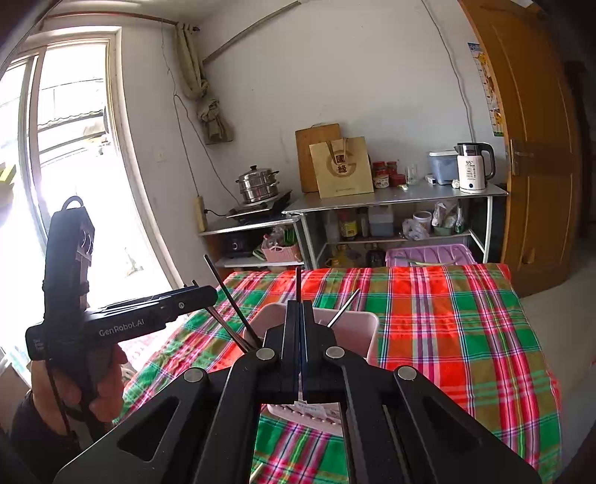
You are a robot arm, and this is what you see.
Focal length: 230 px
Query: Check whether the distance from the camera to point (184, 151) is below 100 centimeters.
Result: No
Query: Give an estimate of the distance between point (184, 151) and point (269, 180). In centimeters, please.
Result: 63.4 centimeters
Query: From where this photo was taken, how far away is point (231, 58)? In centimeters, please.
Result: 126.2 centimeters
